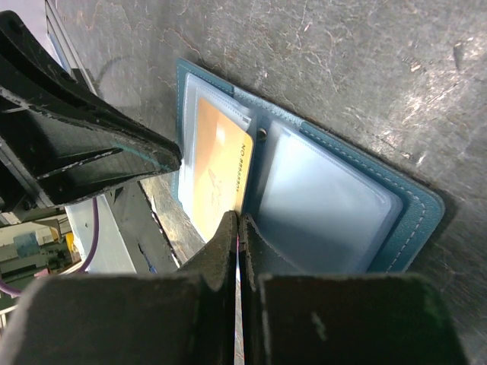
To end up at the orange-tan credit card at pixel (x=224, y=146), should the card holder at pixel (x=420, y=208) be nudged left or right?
left
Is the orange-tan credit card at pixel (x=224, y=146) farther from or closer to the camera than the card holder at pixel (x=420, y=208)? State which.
farther
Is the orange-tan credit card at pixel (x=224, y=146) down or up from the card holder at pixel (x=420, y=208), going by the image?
up
